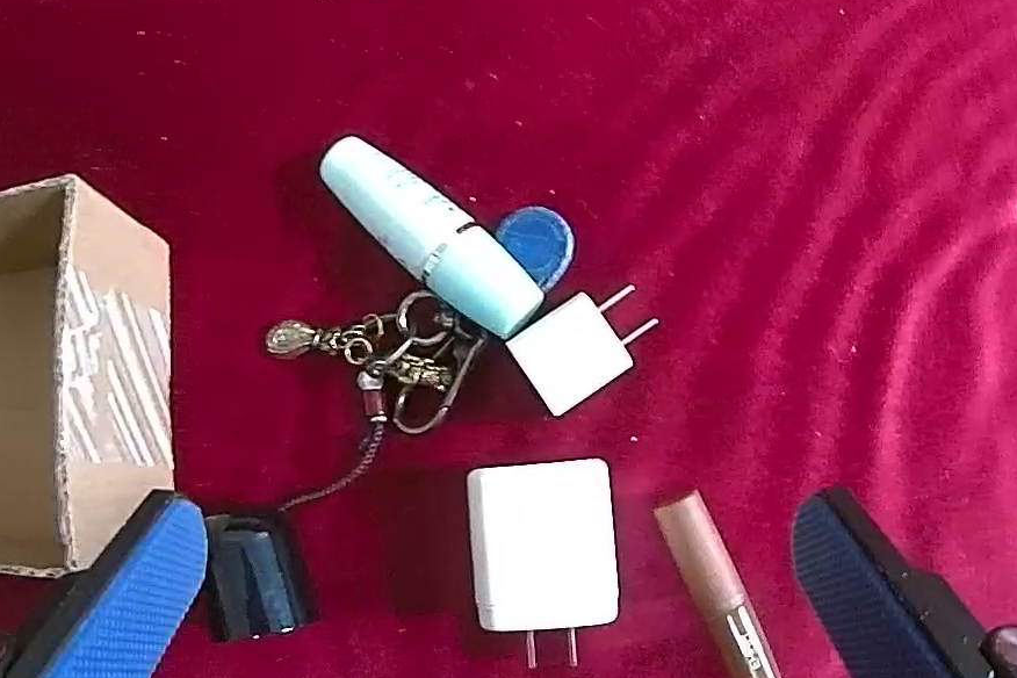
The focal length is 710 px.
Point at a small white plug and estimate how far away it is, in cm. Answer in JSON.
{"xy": [572, 351], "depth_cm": 21.0}
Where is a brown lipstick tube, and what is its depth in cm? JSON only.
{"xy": [689, 528], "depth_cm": 20.7}
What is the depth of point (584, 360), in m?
0.210
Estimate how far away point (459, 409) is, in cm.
23.1
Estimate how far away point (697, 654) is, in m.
0.208
